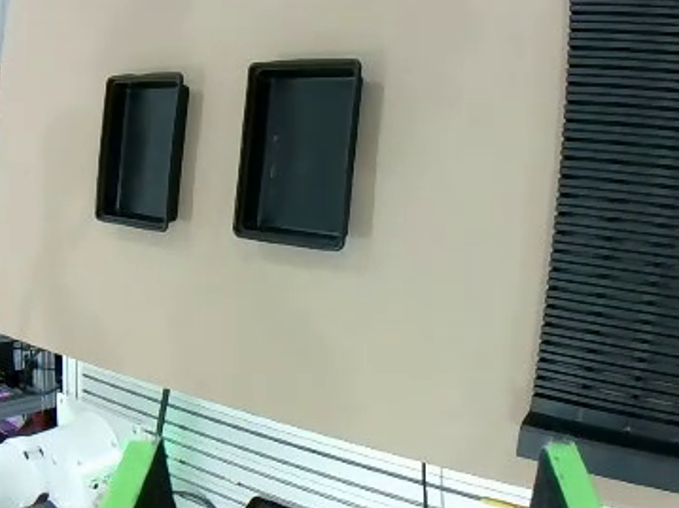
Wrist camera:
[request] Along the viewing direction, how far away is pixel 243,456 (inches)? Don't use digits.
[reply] thirty-eight inches
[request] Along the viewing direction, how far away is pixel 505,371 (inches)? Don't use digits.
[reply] twenty-four inches
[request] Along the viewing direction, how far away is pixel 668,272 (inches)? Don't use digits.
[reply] twenty inches
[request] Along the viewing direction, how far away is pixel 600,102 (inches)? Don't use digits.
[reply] twenty-one inches
